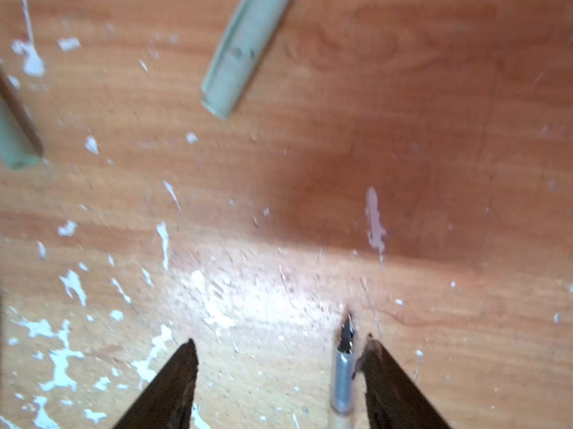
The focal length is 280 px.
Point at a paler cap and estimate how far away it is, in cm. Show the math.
Location: (248, 41)
Endpoints: (227, 27), (267, 48)
Size in pixels = √((267 − 227)² + (48 − 27)²) = 45 px
Physical size ≈ 1.8 cm
Distance from the camera = focal length × physical size ÷ size in pixels = 280 × 1.8 ÷ 45 = 11.2 cm
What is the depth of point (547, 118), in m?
0.115
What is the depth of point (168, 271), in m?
0.146
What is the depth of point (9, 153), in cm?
13.2
